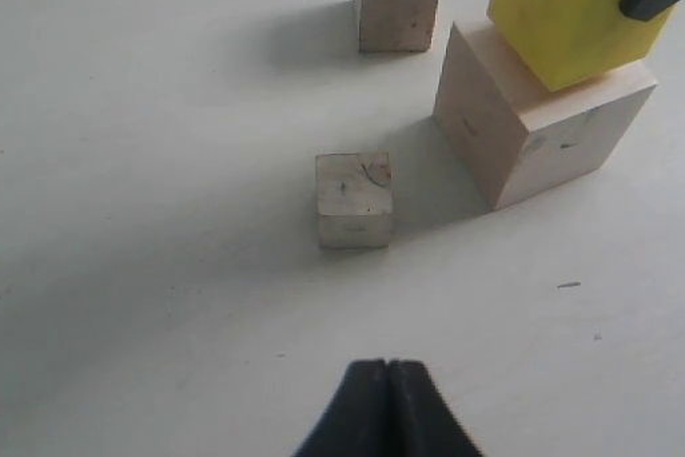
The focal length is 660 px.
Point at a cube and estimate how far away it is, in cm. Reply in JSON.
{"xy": [524, 138], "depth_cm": 32.6}
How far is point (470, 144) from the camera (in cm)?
38.5
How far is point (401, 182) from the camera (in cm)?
39.6
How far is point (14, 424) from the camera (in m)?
0.317
